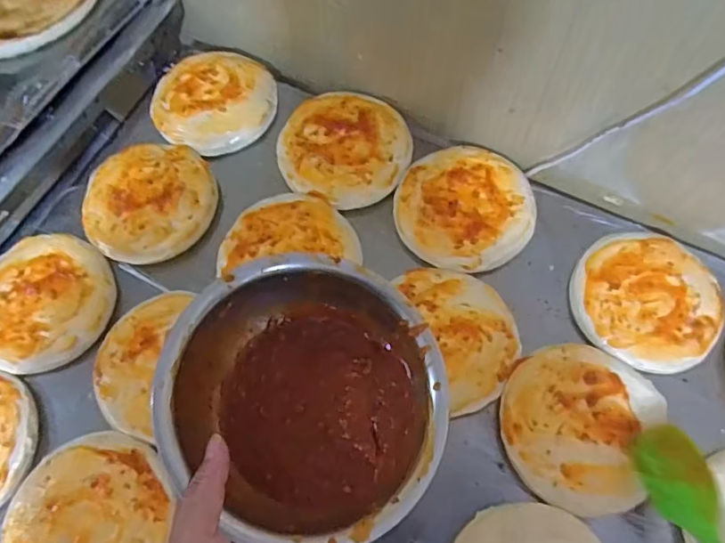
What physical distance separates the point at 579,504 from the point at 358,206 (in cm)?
36.5

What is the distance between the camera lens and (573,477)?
50.6 centimetres

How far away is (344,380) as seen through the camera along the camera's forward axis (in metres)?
0.43

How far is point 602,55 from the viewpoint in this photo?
1.549 feet

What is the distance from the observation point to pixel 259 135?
67.1cm

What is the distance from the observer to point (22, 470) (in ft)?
1.71

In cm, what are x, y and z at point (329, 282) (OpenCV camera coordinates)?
(-2.5, 0.9, 43.1)

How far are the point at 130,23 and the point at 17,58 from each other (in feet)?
0.43

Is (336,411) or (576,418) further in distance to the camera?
(576,418)

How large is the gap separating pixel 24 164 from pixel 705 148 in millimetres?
695

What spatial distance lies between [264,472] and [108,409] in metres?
0.22

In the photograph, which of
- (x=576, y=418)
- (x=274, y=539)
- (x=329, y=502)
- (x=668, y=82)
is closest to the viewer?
(x=274, y=539)

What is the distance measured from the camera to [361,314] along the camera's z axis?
1.439ft

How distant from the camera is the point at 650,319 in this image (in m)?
0.56

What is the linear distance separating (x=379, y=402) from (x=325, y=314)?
0.273ft

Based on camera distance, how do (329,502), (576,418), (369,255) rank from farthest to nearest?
(369,255) > (576,418) > (329,502)

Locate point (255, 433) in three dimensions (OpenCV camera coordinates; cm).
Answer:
(-8.1, 12.2, 41.9)

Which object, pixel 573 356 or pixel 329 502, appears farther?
pixel 573 356

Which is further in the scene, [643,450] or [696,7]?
[643,450]

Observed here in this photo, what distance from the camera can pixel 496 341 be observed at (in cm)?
55.7

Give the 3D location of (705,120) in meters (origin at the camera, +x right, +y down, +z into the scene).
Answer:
(0.293, -0.129, 0.477)

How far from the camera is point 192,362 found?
381mm

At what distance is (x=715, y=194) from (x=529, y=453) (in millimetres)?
317
